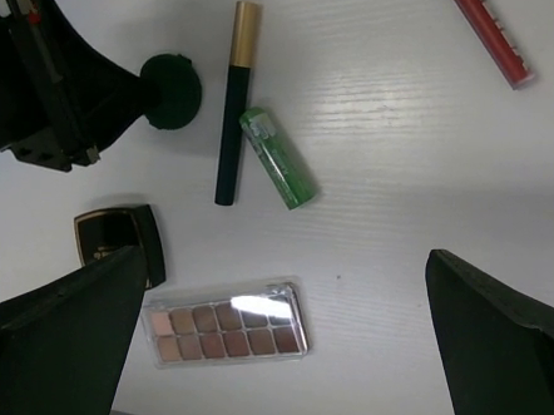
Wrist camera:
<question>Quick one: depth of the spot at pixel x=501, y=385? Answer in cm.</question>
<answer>9.1 cm.</answer>
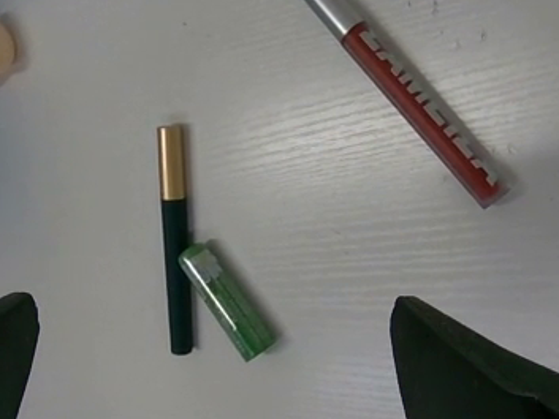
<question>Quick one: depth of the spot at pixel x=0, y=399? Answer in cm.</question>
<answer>12.4 cm.</answer>
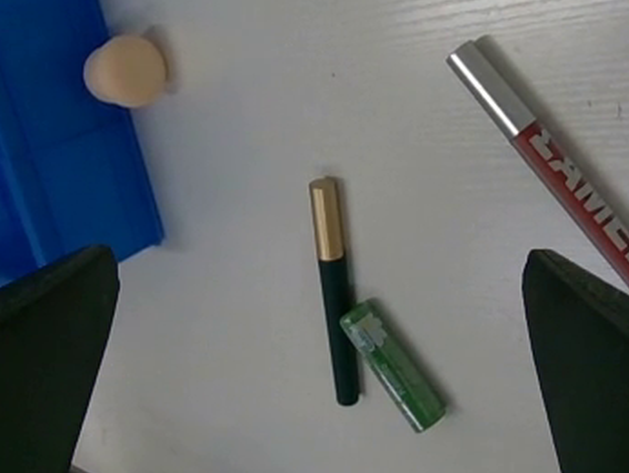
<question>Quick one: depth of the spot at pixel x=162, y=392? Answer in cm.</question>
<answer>57.1 cm.</answer>
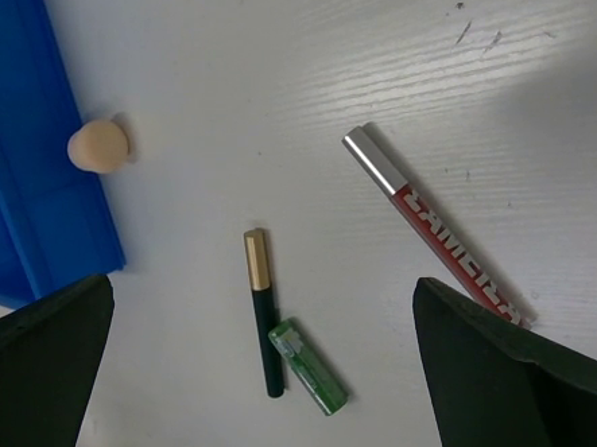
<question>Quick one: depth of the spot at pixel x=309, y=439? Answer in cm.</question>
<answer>40.2 cm.</answer>
